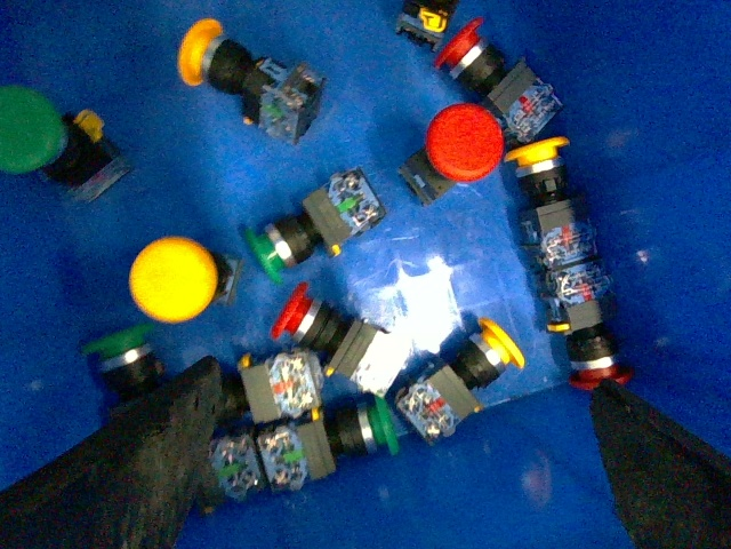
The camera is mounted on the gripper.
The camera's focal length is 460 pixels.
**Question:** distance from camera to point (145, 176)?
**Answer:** 0.274 m

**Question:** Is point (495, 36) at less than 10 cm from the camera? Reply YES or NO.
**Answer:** NO

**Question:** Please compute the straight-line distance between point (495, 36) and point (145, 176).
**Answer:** 0.234 m

